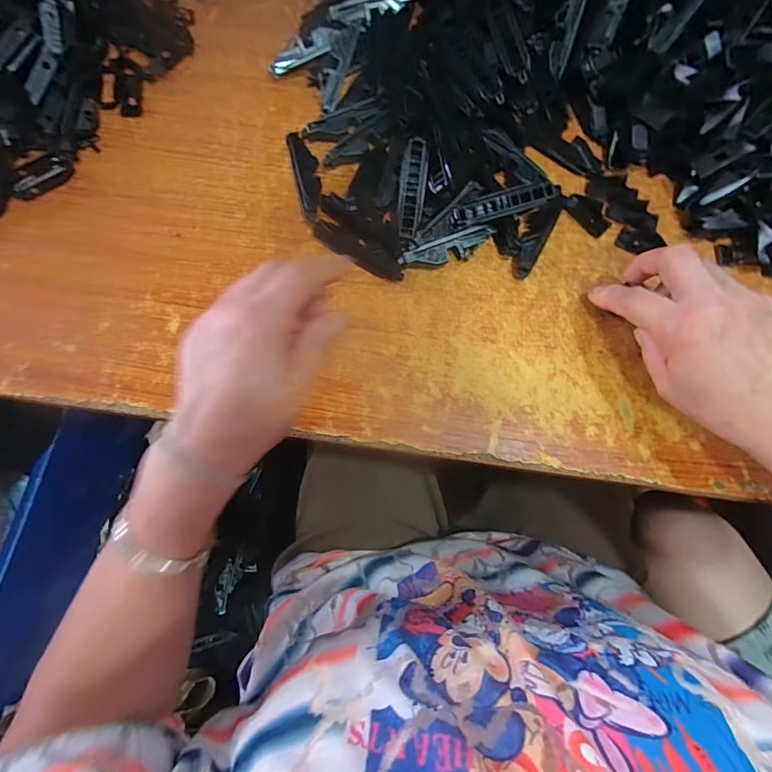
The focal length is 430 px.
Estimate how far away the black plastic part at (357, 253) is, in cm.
34.6
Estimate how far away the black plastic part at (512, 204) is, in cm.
33.7
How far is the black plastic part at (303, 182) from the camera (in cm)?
35.9
